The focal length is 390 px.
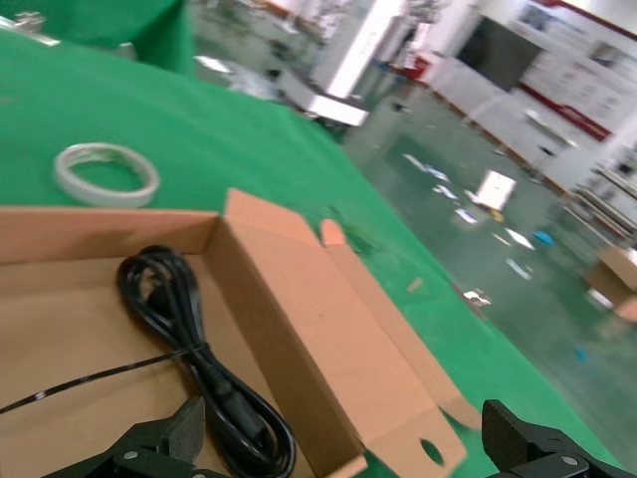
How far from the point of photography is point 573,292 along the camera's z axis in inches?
124.96

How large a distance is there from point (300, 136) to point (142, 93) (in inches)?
11.65

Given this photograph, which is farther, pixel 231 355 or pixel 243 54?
pixel 243 54

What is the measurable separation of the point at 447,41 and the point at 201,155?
5788 mm

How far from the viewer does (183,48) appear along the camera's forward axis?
119.7cm

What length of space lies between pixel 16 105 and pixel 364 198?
50.2cm

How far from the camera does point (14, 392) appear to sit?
0.734 feet

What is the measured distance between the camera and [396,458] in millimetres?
273

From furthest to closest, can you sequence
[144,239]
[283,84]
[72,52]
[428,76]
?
[428,76]
[283,84]
[72,52]
[144,239]

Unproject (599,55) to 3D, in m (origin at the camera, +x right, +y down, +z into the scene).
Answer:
(3.130, -2.090, 4.324)

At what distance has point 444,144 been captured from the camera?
4.39 metres

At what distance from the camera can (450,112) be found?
5525 millimetres

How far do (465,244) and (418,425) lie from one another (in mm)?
2661

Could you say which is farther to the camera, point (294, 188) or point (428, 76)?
point (428, 76)

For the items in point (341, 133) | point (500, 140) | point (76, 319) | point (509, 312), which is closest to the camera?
point (76, 319)

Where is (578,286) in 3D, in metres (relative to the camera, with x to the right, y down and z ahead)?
(2.189, 0.379, 3.275)

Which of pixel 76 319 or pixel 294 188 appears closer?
pixel 76 319

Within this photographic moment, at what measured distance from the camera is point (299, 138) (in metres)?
0.75

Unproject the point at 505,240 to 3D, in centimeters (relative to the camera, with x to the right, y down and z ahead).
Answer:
(153.6, -0.9, 323.4)

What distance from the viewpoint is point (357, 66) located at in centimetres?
278.3

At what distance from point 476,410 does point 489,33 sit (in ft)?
18.92

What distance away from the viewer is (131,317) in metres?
0.30

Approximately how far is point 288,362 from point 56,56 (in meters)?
0.53
